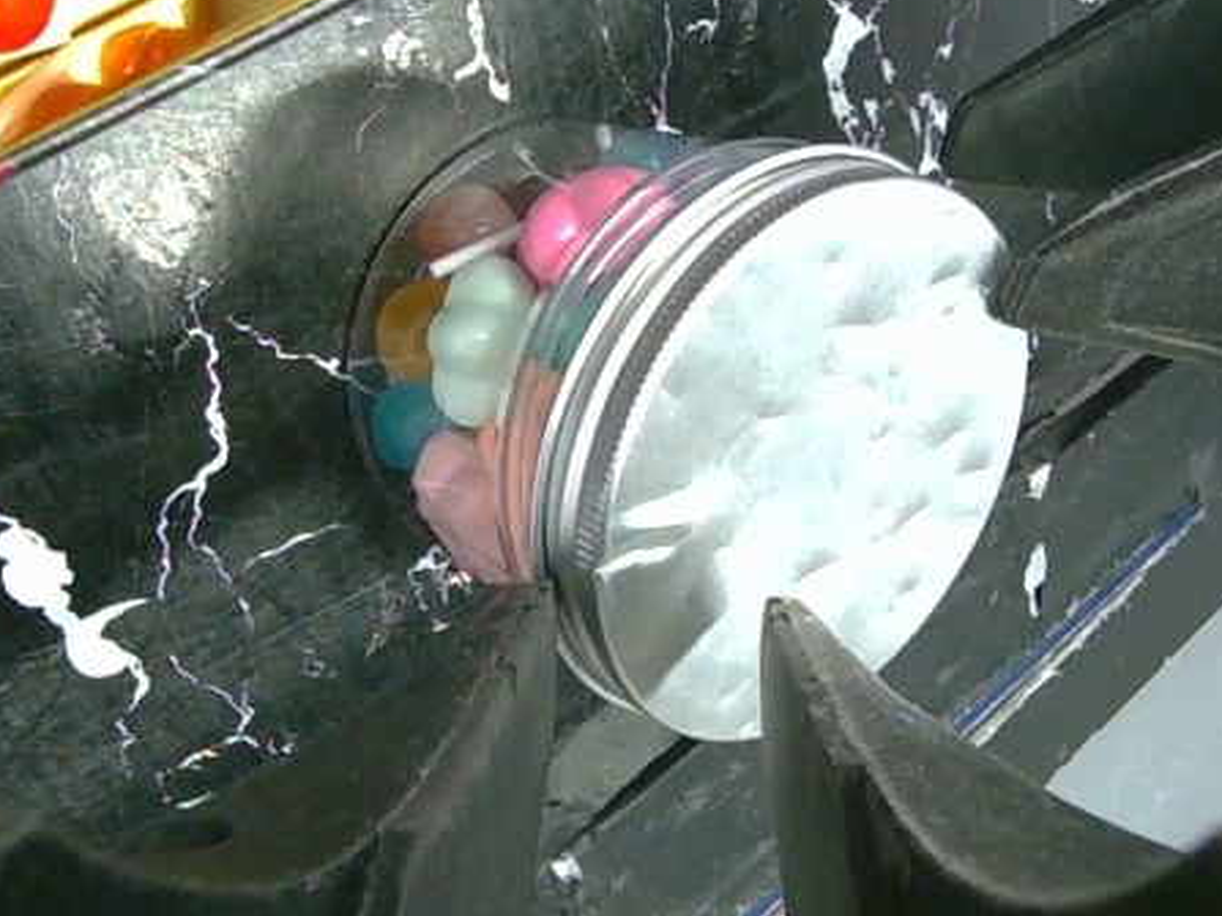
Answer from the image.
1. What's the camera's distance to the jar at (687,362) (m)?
0.139m
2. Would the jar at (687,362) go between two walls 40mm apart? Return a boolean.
false
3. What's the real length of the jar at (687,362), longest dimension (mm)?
103mm
